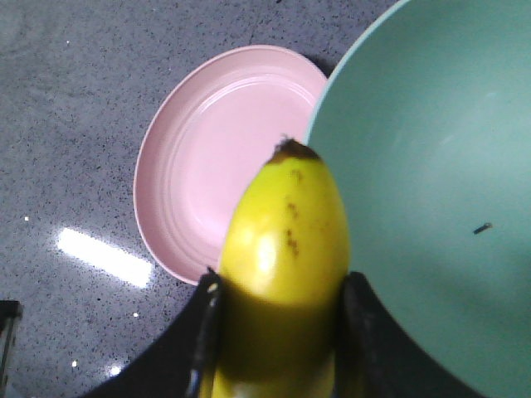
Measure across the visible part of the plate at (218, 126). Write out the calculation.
Real span ≈ 19.5 cm
Edge pixels: (147, 247), (284, 49)
Span in the image = sqrt((284 - 147)^2 + (247 - 49)^2) = 241 px
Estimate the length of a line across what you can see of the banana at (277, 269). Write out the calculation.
Real span ≈ 3.3 cm
Edge pixels: (220, 266), (345, 273)
Span in the image = sqrt((345 - 220)^2 + (273 - 266)^2) = 125 px
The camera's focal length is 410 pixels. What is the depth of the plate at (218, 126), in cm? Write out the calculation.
Depth = focal length * real span / span in the image = 410 * 19.5 / 241 = 33.2 cm
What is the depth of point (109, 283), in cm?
37.6
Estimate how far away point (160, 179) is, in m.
0.375
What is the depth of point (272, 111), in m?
0.332
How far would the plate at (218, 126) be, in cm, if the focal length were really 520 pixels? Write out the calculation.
Depth = focal length * real span / span in the image = 520 * 19.5 / 241 = 42.1 cm
